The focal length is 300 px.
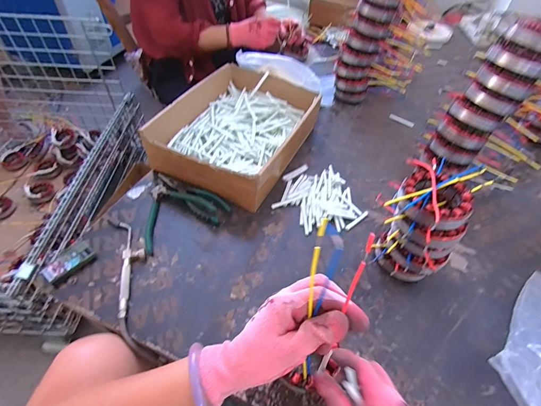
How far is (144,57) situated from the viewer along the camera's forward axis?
3.373ft

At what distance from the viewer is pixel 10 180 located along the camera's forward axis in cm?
117.0

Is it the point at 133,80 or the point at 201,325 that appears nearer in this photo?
the point at 201,325

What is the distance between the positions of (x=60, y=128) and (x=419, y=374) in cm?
141.1

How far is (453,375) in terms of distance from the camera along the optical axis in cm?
39.2

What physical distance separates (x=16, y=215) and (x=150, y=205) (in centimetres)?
84.6

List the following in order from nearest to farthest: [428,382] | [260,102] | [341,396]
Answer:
[341,396]
[428,382]
[260,102]

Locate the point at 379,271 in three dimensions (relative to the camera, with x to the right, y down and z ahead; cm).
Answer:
(17.4, 11.0, 48.9)

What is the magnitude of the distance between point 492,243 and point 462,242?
0.176ft

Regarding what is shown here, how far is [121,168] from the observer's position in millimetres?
1059

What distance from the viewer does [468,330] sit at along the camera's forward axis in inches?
17.01

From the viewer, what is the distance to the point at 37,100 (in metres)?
1.219

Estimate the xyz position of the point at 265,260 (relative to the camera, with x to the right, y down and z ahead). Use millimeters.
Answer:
(-8, 91, 487)

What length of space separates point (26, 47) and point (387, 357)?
1370 millimetres

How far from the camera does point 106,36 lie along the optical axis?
101.2 cm

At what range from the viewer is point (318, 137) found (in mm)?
704

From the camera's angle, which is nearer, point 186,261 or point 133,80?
point 186,261

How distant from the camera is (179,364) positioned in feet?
0.949

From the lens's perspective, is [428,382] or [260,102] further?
[260,102]

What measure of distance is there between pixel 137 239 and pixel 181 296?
12.6 cm

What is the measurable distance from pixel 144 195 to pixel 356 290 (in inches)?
15.78

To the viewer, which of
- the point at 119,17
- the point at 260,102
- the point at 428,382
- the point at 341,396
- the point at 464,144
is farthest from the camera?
the point at 119,17

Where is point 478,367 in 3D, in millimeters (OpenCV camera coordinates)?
(274, 217, 402)
